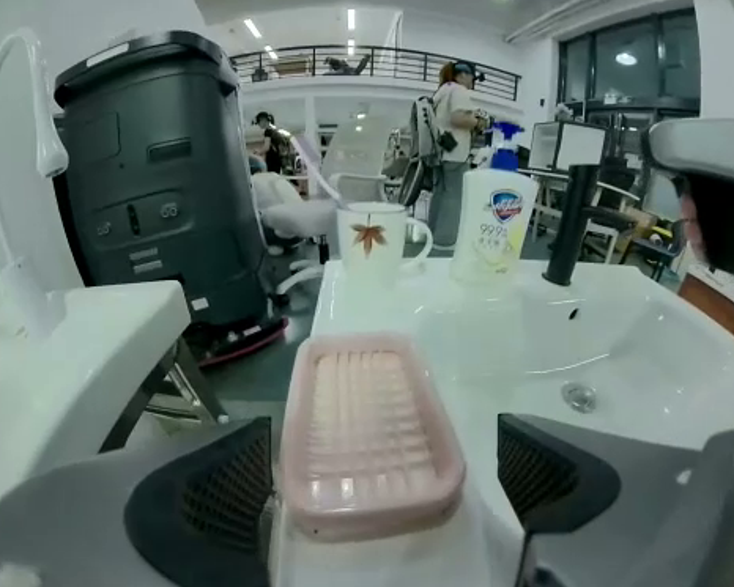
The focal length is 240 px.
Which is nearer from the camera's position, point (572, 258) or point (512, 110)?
point (572, 258)

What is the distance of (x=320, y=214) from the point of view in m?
0.872

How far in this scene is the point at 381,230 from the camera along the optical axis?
232mm

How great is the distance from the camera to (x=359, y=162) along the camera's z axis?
1037 millimetres

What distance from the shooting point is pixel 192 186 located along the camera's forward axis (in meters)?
0.548

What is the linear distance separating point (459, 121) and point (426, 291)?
1.721 meters

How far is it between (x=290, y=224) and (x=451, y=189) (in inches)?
54.37

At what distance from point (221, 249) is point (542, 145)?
252.8cm

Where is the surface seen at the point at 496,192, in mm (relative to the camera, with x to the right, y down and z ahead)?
(142, -114, 233)

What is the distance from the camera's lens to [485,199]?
0.789ft

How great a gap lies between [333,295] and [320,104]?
6.208m

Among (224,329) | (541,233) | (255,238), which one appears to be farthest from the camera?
(541,233)

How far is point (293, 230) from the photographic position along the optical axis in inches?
34.48

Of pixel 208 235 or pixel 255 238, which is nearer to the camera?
pixel 208 235

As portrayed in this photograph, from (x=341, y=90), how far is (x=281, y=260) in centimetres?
496.3

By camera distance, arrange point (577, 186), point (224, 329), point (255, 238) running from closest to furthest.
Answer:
point (577, 186) < point (224, 329) < point (255, 238)

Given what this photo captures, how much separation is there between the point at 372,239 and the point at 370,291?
2.59 inches

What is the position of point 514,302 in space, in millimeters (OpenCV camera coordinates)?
(179, 10, 259)

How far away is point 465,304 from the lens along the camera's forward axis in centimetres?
25.7

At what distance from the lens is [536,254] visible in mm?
2027

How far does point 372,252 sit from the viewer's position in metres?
0.245

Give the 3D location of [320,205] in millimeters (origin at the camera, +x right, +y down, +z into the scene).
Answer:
(-183, -347, 908)

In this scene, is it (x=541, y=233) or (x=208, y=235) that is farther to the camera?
(x=541, y=233)
